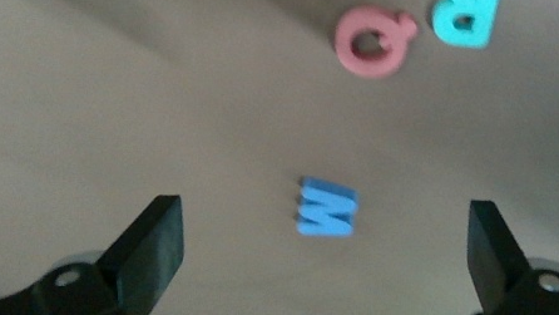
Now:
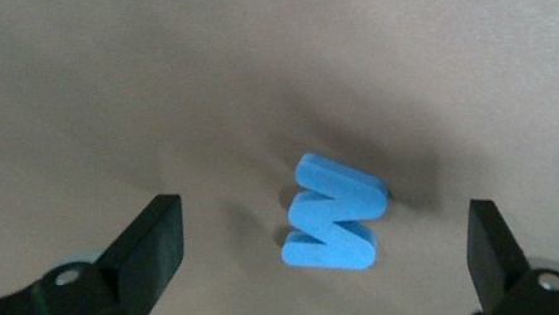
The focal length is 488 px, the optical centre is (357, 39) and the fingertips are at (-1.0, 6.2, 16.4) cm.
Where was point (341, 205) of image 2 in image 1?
[330, 207]
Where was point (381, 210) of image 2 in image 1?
[355, 209]
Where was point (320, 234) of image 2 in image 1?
[318, 219]
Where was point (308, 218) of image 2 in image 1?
[311, 212]
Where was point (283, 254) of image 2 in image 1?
[296, 228]
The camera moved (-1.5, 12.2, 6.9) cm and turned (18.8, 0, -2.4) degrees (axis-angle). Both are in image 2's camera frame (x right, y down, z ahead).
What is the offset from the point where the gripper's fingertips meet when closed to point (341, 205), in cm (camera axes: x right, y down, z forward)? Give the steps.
In image 1: (330, 207)
Lens distortion: small
Corrected for the turn = (330, 207) rotated by (-18.8, 0, 2.4) degrees = (312, 416)
Shift in y = 416 - 205 = 211 px
Pixels from centre = 416 - 39 = 377 px
Depth = (focal length * move down - pixels from centre * move ahead) / shift = (488 * 12.2 - 377 * 6.9) / 211 = (5953.6 - 2601.3) / 211 = 3352.3 / 211 = 15.9 cm
Right of the camera = (x - centre x) * depth / focal length = (341 - 357) * 15.9 / 488 = -0.5 cm
Down from the camera = (y - centre y) * depth / focal length = (205 - 39) * 15.9 / 488 = 5.4 cm
From the fingertips = (right, down, depth) - fingertips = (-0.5, 5.4, 15.9) - (-1.0, 6.2, 16.4) = (0.5, -0.8, -0.5) cm
If I closed now, would that point be between the fingertips? yes
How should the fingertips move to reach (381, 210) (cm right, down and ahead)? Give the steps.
In image 1: (355, 209)
Lens distortion: small
Corrected for the turn = (355, 209) rotated by (-18.8, 0, 2.4) degrees = (342, 420)
Shift in y = 420 - 210 = 210 px
Pixels from centre = 420 - 39 = 381 px
Depth = (focal length * move down - pixels from centre * move ahead) / shift = (488 * 12.2 - 381 * 6.9) / 210 = (5953.6 - 2628.9) / 210 = 3324.7 / 210 = 15.8 cm
Right of the camera = (x - centre x) * depth / focal length = (381 - 357) * 15.8 / 488 = 0.8 cm
Down from the camera = (y - centre y) * depth / focal length = (210 - 39) * 15.8 / 488 = 5.5 cm
From the fingertips = (right, down, depth) - fingertips = (0.8, 5.5, 15.8) - (-1.0, 6.2, 16.4) = (1.8, -0.7, -0.6) cm
If I closed now, would that point be between the fingertips? yes
